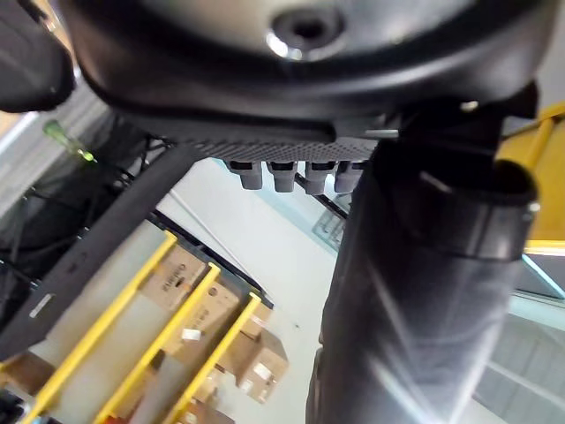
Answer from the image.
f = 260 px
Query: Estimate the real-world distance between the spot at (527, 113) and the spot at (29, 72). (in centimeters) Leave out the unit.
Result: 52.1
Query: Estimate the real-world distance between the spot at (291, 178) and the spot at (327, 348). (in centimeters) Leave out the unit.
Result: 11.9
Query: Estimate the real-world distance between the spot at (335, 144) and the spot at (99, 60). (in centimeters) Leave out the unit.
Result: 4.7
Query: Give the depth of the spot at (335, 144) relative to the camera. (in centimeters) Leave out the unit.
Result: 6.2
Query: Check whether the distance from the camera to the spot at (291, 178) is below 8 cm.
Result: no
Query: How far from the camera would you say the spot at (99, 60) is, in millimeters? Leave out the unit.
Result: 44
